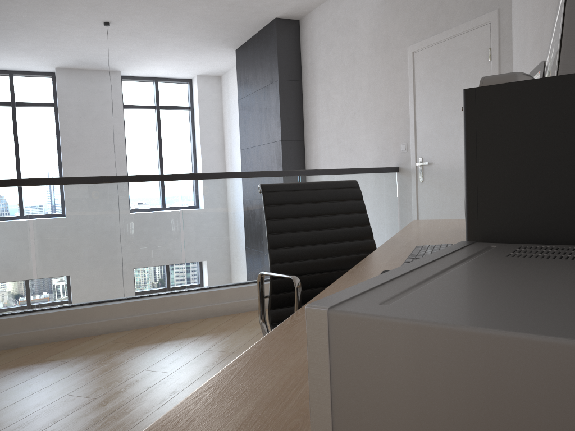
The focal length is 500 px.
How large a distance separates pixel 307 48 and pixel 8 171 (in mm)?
5412

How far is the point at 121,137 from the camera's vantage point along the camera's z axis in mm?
8416

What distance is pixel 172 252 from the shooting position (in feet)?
12.3

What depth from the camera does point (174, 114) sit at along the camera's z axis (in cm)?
923

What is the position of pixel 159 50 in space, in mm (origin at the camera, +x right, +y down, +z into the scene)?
(-1849, -2393, 7207)

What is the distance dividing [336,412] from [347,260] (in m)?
1.79

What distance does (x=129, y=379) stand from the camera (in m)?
2.61

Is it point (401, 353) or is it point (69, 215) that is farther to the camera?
point (69, 215)

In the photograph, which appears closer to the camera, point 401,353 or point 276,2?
point 401,353

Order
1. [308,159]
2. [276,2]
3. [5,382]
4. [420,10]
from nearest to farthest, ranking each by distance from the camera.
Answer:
1. [5,382]
2. [420,10]
3. [276,2]
4. [308,159]

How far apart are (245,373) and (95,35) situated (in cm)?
672

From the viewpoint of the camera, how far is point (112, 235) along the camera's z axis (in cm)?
356

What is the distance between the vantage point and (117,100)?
8363 mm

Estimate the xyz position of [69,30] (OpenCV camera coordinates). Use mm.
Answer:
(-2699, -2289, 6161)

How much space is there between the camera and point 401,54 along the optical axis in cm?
443

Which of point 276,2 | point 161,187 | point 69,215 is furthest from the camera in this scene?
point 276,2

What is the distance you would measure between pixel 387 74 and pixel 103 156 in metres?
5.44

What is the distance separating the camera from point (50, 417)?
2210 mm

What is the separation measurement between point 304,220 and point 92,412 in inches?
51.4

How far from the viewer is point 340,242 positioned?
6.70 ft

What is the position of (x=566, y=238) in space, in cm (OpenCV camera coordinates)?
(26, 2, 46)

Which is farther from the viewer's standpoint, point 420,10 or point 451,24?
point 420,10

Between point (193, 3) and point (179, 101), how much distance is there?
3.97 meters
